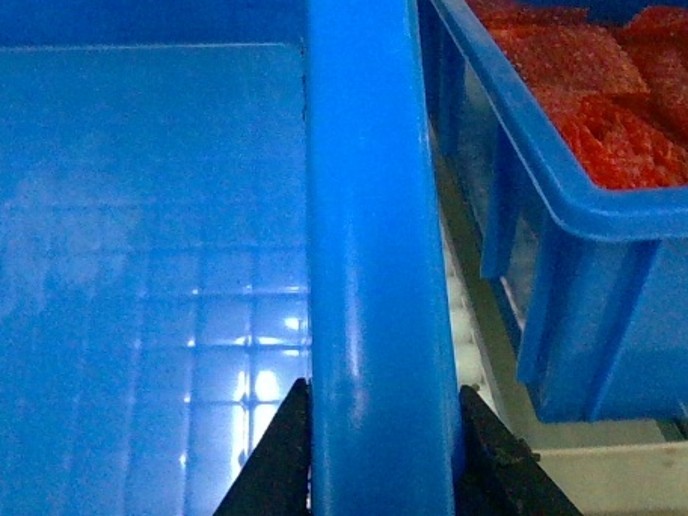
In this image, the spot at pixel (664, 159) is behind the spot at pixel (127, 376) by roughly 10 inches.
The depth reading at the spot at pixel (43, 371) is 9 inches.
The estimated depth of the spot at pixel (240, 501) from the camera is 3 inches.
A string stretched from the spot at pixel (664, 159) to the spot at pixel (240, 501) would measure 19 inches.
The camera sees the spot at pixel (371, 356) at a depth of 3 inches.
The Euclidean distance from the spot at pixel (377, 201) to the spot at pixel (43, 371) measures 8 inches.
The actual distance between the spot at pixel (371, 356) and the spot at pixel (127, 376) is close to 7 inches.
